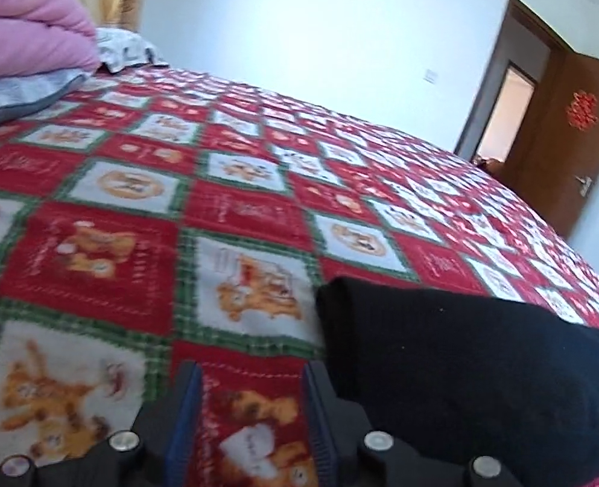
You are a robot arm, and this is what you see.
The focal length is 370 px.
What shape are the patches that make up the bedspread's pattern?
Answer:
Squares
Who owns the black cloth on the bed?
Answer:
I can't tell from the photo who owns the black cloth.
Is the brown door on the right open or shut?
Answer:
It is open.
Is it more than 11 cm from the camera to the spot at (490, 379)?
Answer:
yes
